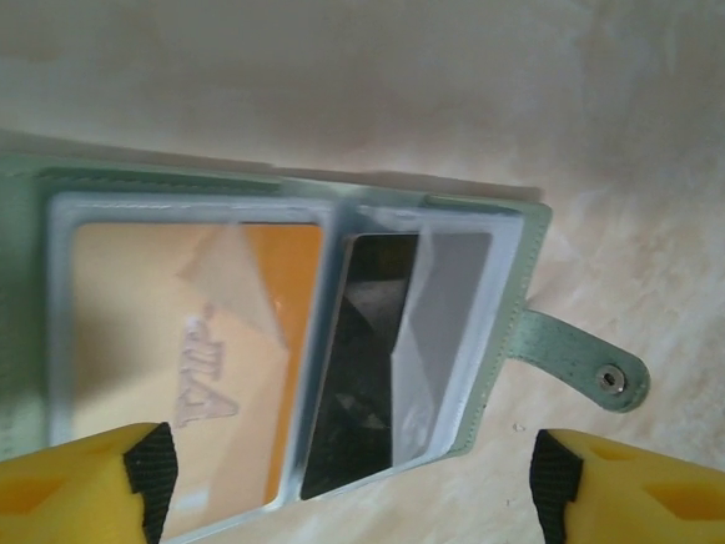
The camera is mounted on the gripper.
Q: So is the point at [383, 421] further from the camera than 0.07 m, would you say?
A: yes
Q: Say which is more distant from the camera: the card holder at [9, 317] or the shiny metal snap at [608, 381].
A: the shiny metal snap
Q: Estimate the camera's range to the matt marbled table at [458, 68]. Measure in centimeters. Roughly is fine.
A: 13 cm
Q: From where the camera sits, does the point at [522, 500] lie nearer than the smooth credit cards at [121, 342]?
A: no
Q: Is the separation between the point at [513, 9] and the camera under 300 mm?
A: yes
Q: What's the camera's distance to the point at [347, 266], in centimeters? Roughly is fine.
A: 13 cm
